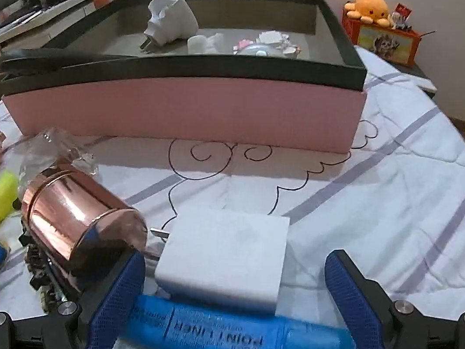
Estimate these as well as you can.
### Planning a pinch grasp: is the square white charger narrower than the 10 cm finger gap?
Yes

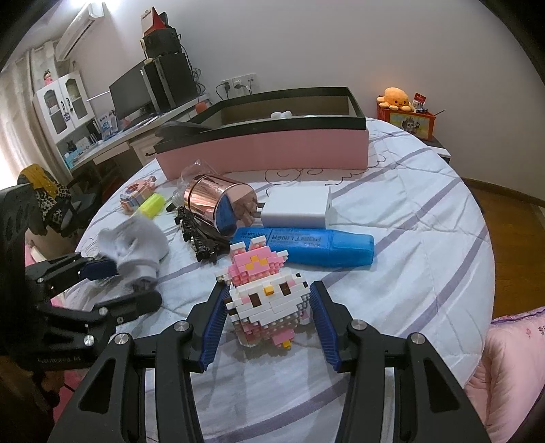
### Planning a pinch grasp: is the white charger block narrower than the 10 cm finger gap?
Yes

